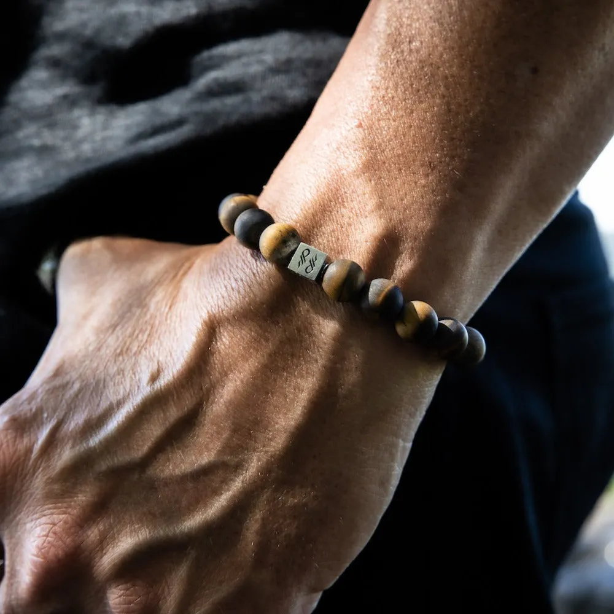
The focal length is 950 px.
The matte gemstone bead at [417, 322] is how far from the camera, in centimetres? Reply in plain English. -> Maybe 20.4 centimeters.
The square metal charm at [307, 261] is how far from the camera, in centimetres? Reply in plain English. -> Maybe 20.7 centimeters.
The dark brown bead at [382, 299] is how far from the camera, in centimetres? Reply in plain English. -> Maybe 20.3 centimeters.
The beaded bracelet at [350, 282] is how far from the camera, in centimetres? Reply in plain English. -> Maybe 20.2 centimeters.
